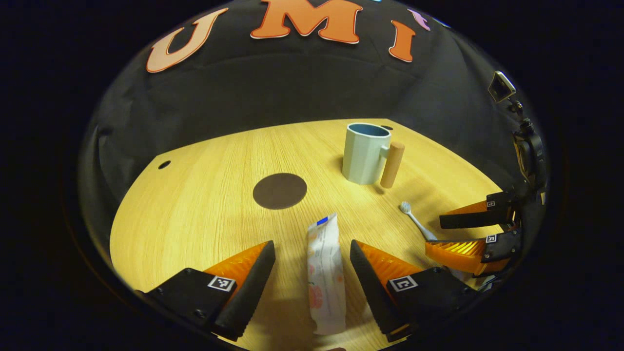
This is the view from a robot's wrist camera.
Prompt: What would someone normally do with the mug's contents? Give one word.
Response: Drink

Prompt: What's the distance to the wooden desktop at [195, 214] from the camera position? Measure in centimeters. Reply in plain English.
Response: The depth is 21.4 cm.

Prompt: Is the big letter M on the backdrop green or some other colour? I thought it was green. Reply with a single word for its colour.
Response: Orange

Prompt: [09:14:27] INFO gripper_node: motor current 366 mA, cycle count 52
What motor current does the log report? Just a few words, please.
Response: 366 mA

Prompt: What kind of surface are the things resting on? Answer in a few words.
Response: A light wooden tabletop

